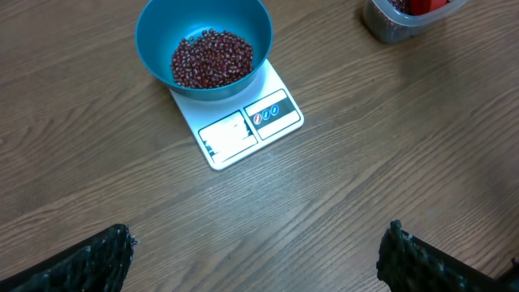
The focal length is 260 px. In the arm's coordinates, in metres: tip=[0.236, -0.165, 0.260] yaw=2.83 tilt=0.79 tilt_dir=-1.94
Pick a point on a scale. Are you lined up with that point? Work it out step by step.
Scale: at (237, 124)
Where the gripper would land if lowered vertically: (247, 237)
Error right in the image ≈ -0.017 m
Error up in the image ≈ 0.152 m
Image right, in the arm's axes = (cos(yaw), sin(yaw)) = (cos(2.83), sin(2.83)) = (-0.952, 0.307)
Image up, in the arm's axes = (-sin(yaw), cos(yaw)) = (-0.307, -0.952)
Move = error right * image right + error up * image up = -0.017 * (-0.952, 0.307) + 0.152 * (-0.307, -0.952) = (-0.030, -0.150) m
Goal = tip + move = (0.236, -0.165) + (-0.030, -0.150) = (0.206, -0.315) m
Length of the move = sqrt((-0.030)^2 + (-0.150)^2) = 0.153 m
Lined up (within 0.02 m)? 0.153 >= 0.02, so no
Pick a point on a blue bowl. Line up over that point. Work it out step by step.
Blue bowl: at (173, 19)
Where the gripper would land if lowered vertically: (247, 237)
Error right in the image ≈ -0.110 m
Error up in the image ≈ 0.287 m
Image right, in the arm's axes = (cos(yaw), sin(yaw)) = (cos(2.83), sin(2.83)) = (-0.952, 0.307)
Image up, in the arm's axes = (-sin(yaw), cos(yaw)) = (-0.307, -0.952)
Move = error right * image right + error up * image up = -0.110 * (-0.952, 0.307) + 0.287 * (-0.307, -0.952) = (0.017, -0.307) m
Goal = tip + move = (0.236, -0.165) + (0.017, -0.307) = (0.253, -0.472) m
Length of the move = sqrt(0.017^2 + (-0.307)^2) = 0.307 m
Lined up before the move (within 0.02 m)? 0.307 >= 0.02, so no
